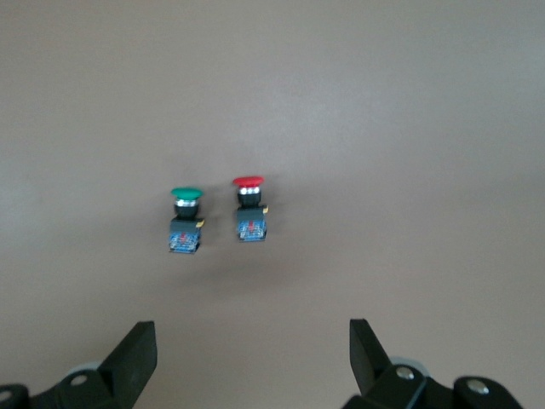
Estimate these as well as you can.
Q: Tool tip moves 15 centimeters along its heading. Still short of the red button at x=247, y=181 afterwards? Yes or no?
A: Yes.
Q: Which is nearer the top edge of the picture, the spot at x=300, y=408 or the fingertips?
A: The fingertips.
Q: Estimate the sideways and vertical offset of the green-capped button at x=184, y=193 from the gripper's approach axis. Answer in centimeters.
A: Left: 9.6 centimeters, then up: 4.6 centimeters.
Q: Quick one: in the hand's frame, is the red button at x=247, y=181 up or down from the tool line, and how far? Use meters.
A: Up: 0.062 meters.
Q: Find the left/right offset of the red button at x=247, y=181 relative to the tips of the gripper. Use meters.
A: Left: 0.020 meters.
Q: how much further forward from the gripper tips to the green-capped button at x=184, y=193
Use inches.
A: Approx. 9.6 inches.
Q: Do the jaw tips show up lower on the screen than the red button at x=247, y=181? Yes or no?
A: Yes.
